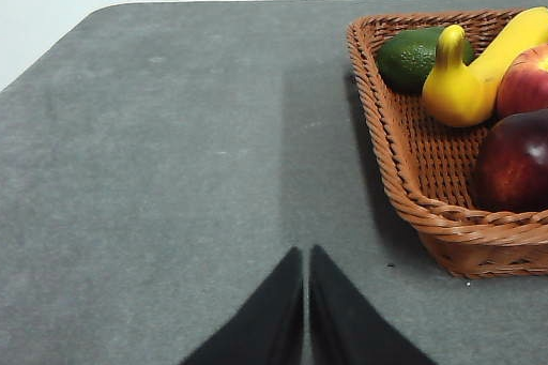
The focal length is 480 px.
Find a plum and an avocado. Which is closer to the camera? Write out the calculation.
Plum: at (534, 161), depth ≈ 25.6 cm
Avocado: at (420, 57), depth ≈ 40.3 cm
Comparison: 25.6 < 40.3
Closer: plum
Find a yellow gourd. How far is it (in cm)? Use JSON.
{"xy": [456, 85], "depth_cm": 32.2}
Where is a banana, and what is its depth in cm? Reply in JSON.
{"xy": [514, 41], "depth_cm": 39.3}
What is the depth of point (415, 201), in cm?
22.8
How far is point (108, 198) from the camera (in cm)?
33.2
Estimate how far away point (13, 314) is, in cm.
25.2
